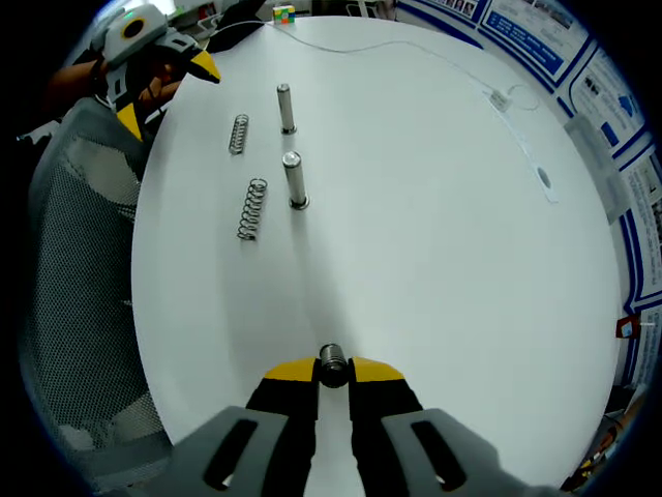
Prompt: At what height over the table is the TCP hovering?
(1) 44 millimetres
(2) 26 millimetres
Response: 2

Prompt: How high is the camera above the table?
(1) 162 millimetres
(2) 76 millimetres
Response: 1

